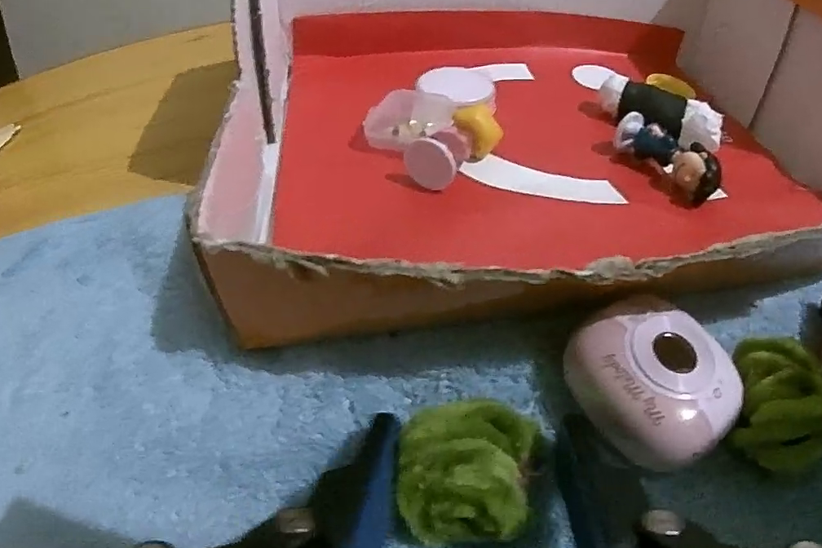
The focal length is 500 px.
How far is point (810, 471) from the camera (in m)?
0.130
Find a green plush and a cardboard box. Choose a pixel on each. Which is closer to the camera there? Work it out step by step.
Green plush: at (466, 454), depth ≈ 10.4 cm
Cardboard box: at (760, 31), depth ≈ 23.7 cm
Compare the depths: 10.4 < 23.7
Closer to the camera: green plush
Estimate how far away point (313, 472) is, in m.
0.118
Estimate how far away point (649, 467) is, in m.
0.121
